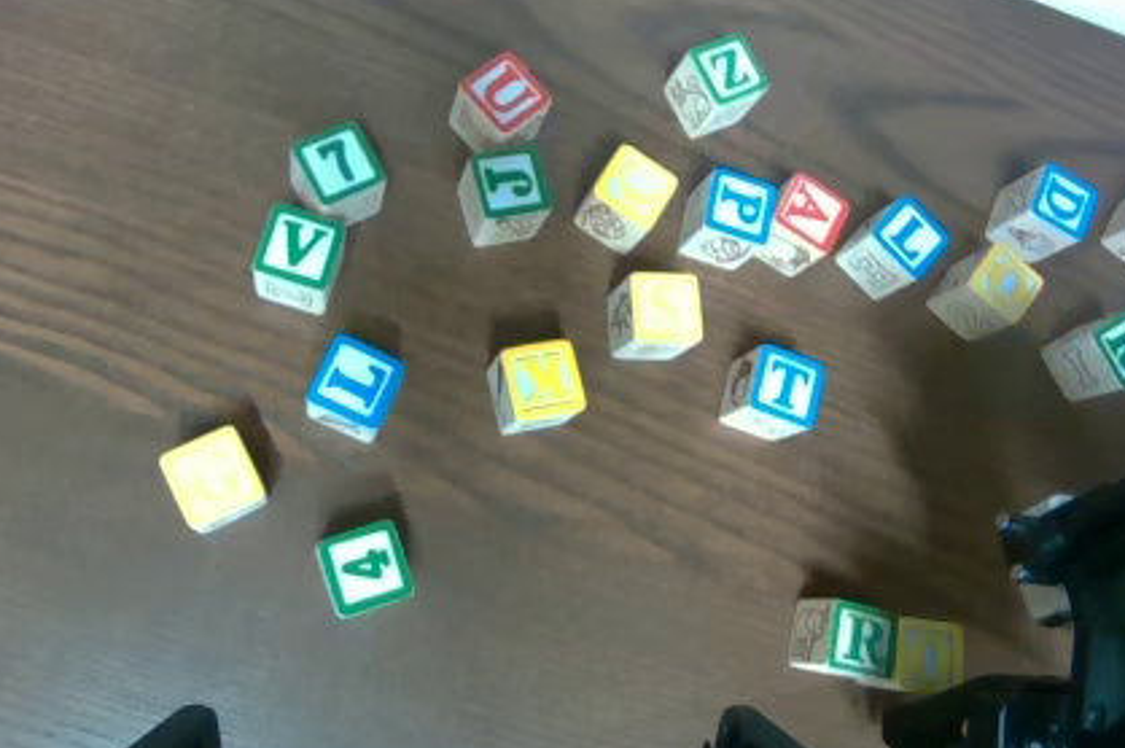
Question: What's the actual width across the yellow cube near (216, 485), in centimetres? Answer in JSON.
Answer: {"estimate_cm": 3.1}

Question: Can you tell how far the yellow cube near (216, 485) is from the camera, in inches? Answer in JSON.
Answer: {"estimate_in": 12.8}

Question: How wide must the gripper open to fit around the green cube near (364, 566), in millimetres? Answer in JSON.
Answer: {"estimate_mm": 30}

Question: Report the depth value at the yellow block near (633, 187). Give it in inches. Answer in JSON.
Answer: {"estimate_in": 14.7}

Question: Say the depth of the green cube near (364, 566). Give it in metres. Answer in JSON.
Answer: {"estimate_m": 0.329}

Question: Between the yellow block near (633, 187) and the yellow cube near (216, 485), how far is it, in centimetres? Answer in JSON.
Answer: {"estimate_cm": 21.3}

